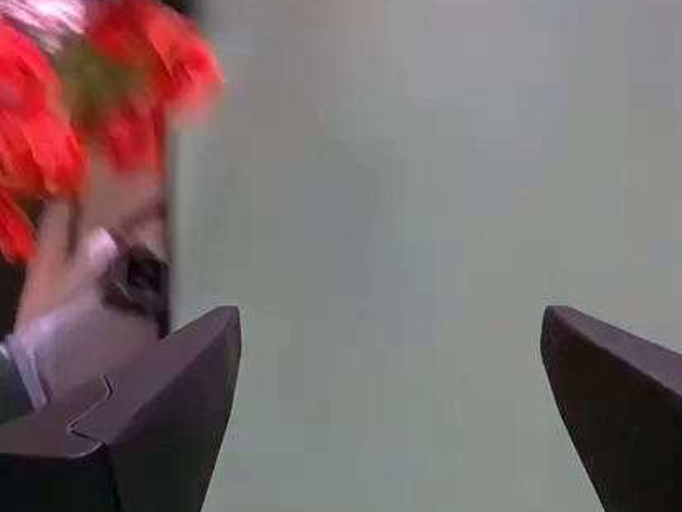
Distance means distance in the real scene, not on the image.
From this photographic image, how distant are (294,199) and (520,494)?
23.8 centimetres

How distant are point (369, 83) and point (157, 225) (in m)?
0.225

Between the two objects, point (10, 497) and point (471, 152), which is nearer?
point (10, 497)

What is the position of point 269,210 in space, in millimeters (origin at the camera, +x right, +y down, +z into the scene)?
(-52, -34, 397)

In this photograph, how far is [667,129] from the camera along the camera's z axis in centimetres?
24.4

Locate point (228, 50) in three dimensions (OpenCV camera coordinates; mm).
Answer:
(-107, -197, 513)

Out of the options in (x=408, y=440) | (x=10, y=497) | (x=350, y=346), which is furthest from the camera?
(x=350, y=346)

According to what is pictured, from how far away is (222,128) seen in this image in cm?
47.3

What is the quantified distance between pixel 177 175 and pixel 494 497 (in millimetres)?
378

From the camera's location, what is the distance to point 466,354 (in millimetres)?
269

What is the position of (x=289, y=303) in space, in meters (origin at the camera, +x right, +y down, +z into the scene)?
(-0.033, 0.031, 0.355)

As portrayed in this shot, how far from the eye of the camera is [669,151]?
0.241 m

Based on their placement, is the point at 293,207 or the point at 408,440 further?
the point at 293,207

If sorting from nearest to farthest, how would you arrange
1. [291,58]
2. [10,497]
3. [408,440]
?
1. [10,497]
2. [408,440]
3. [291,58]

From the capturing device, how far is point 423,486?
0.857ft

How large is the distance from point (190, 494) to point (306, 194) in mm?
307

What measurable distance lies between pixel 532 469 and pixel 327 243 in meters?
0.181

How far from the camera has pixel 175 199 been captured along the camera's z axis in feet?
1.568

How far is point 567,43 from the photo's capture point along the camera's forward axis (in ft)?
0.955

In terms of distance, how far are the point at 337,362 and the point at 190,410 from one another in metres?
0.239

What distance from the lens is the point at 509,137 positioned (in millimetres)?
295

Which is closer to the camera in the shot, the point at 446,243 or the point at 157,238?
the point at 446,243

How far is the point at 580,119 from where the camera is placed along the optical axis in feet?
0.893
